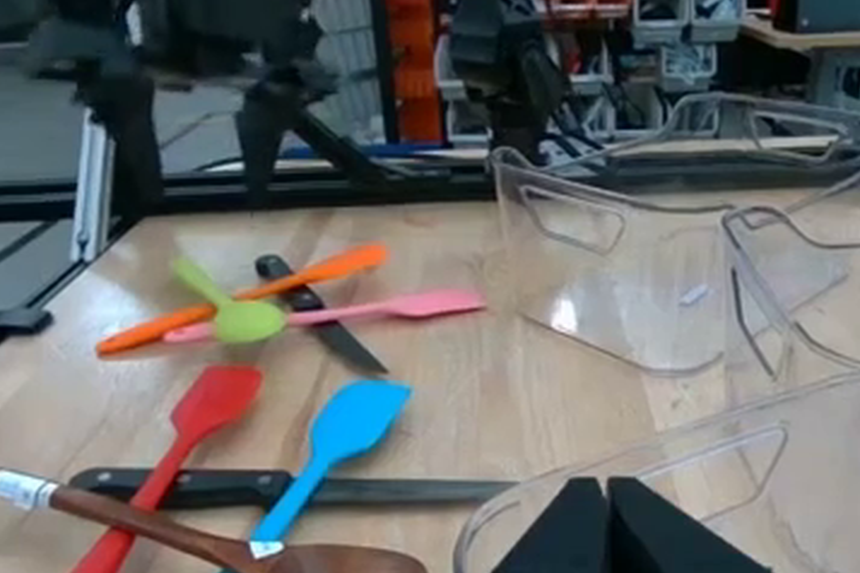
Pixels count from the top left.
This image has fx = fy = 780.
Question: From the viewpoint of someone standing in front of the camera but facing away from the lens, on which side, right or left, does the pink utensil @ <437, 302> sit relative to the black-handled knife @ <208, 489>?
A: right
B: left
Answer: A: right

Question: For an observer opposite the camera and looking at it, does the red spatula @ <218, 398> appear to the right of the pink utensil @ <437, 302>?
A: yes
B: no
Answer: A: yes

Question: To spot the red spatula @ <218, 398> near the end of an edge-to-edge sweep of the photo, should the sweep begin at the right or left edge?
A: left
B: right
Answer: B: right

Question: To back away from the black-handled knife @ <208, 489>, should the gripper move toward the right or left side of the image?
A: left
B: right
Answer: B: right

